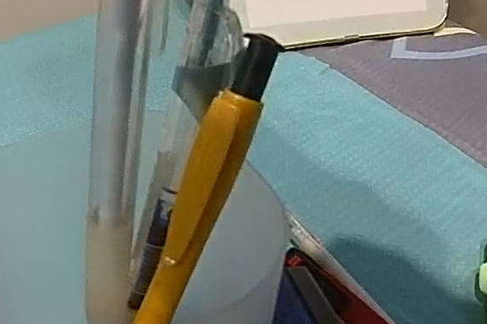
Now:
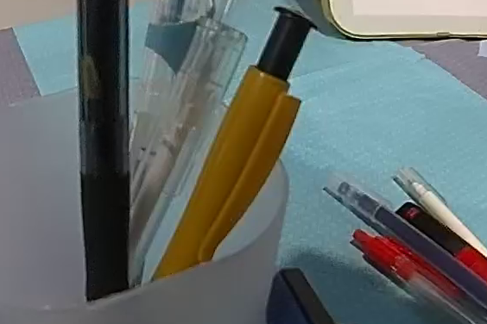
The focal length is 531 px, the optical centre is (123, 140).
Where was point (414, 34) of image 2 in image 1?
[316, 41]
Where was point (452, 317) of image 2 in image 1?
out of view
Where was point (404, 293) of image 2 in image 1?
out of view
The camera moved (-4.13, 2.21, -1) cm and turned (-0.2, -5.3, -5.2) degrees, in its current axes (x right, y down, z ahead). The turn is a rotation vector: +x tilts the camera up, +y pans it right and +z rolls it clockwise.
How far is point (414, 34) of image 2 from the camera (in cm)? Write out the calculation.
In image 1: (316, 41)
Lens distortion: too large to triangulate
Depth by eye ≈ 34.7 cm
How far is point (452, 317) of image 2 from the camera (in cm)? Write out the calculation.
In image 1: out of view, so can't triangulate
Depth by eye ≈ 16.2 cm
